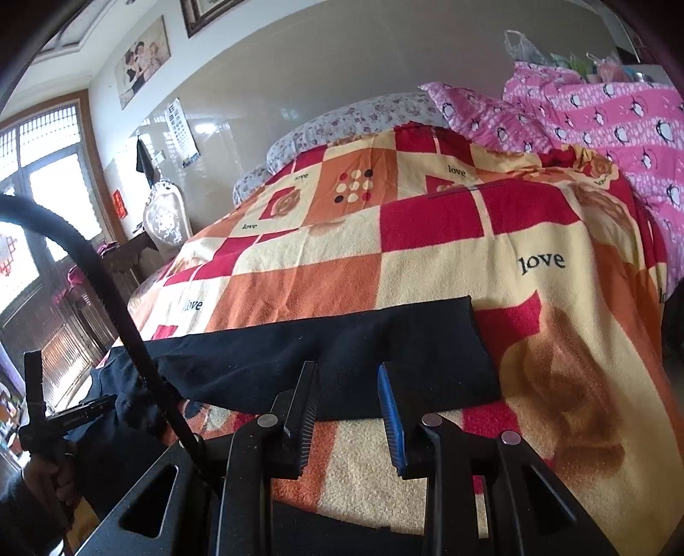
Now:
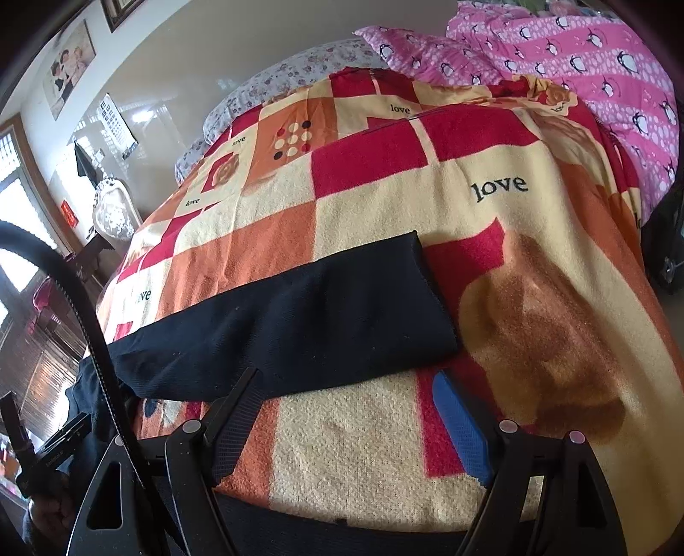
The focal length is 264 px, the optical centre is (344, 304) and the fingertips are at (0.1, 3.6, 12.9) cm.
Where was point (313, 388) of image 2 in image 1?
[371, 416]
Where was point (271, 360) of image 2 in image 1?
[336, 388]
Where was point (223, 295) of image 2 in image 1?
[285, 324]
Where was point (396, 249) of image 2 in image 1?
[454, 309]
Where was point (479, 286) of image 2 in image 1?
[517, 348]
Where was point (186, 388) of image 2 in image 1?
[241, 400]
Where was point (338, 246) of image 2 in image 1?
[400, 300]
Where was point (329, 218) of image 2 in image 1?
[393, 272]
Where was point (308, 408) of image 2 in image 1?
[366, 433]
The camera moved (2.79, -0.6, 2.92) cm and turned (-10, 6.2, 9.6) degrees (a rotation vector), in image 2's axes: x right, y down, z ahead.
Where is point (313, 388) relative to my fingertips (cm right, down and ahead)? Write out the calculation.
Same point in image 1: (371, 416)
Lens distortion: too large to triangulate
Estimated depth ≈ 14.5 cm
Right of the camera ≈ -1.7 cm
Down from the camera ≈ 4.8 cm
From the fingertips = (right, down, depth) - fingertips = (-1.7, 4.8, 14.5) - (0.1, 3.6, 12.9) = (-1.8, 1.2, 1.6) cm
Would the fingertips close on that exact spot? maybe
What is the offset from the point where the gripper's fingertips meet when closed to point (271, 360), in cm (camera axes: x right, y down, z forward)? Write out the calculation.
Same point in image 1: (336, 388)
Lens distortion: small
Without the rotation = (336, 388) rotated by (10, -6.2, -9.6) degrees = (318, 342)
Shift in x = 318 - 271 = 47 px
Pixels from centre = 318 - 344 = -26 px
Depth = (focal length * move right - pixels from centre * move ahead) / shift = (264 * 2.79 - (-26) * 2.92) / 47 = (736.56 - (-75.92)) / 47 = 812.48 / 47 = 17.3 cm
Right of the camera ≈ -4.9 cm
Down from the camera ≈ 3.9 cm
From the fingertips = (right, down, depth) - fingertips = (-4.9, 3.9, 17.3) - (0.1, 3.6, 12.9) = (-5.0, 0.3, 4.4) cm
Would the fingertips close on that exact spot? no
